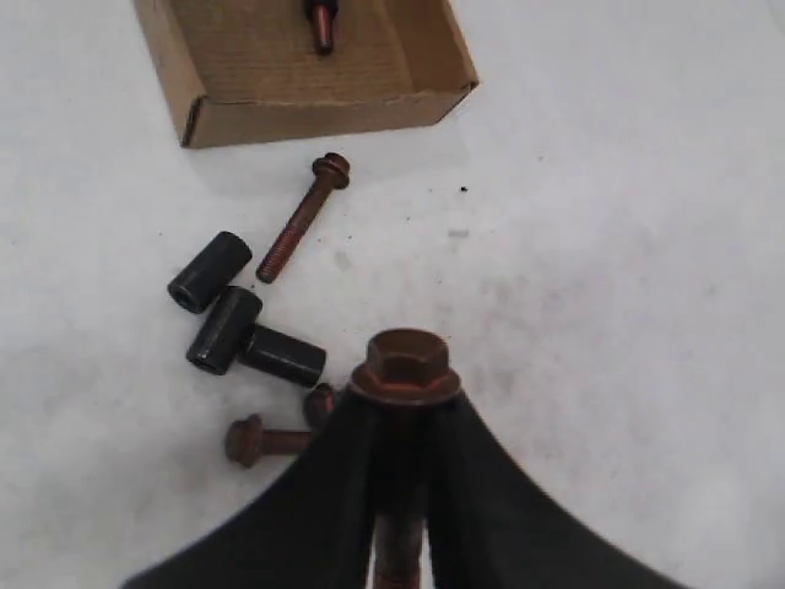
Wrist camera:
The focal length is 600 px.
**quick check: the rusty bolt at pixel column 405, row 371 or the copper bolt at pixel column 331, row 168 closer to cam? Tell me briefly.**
That would be the rusty bolt.

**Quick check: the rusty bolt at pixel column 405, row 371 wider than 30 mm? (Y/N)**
N

